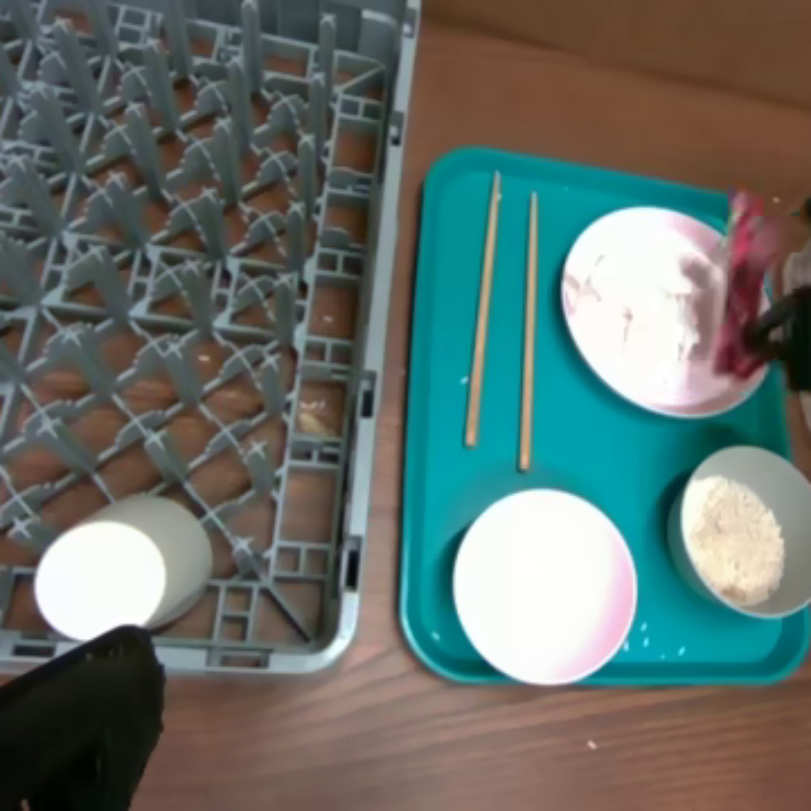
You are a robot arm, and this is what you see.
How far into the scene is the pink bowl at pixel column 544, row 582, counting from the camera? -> 48 centimetres
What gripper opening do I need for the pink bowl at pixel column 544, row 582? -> 12 centimetres
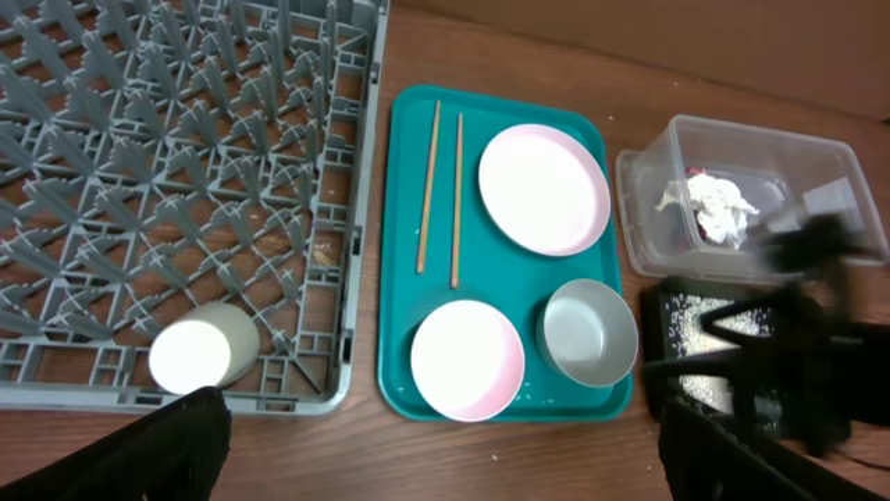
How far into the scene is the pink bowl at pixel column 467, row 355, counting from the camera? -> 48 centimetres
